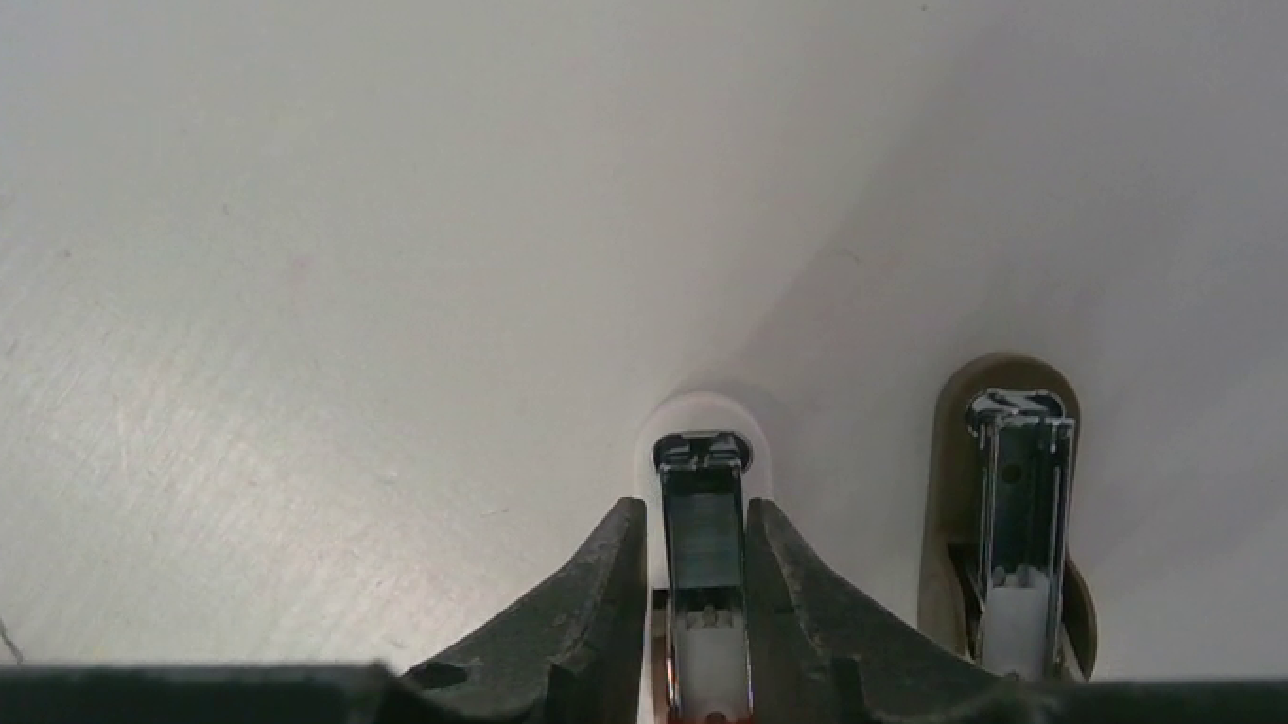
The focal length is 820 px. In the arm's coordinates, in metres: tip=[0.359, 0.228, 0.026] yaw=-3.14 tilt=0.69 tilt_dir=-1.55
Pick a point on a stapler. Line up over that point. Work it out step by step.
Stapler: pixel (706, 513)
Going straight down, the gripper lands at: (695, 511)
Gap right in the image ≈ 0.002 m
Gap up in the image ≈ 0.000 m
Image right, in the arm's axes = (cos(yaw), sin(yaw)) = (cos(-3.14), sin(-3.14)) = (-1.000, -0.002)
Image up, in the arm's axes = (-sin(yaw), cos(yaw)) = (0.002, -1.000)
Move = gap right · image right + gap up · image up = 0.002 · (-1.000, -0.002) + 0.000 · (0.002, -1.000) = (-0.002, 0.000) m
New position = tip + move = (0.359, 0.228) + (-0.002, 0.000) = (0.357, 0.228) m
Distance to move = √((-0.002)² + 0.000²) = 0.002 m
Lined up before the move (within 0.02 m)? 0.002 < 0.02, so yes
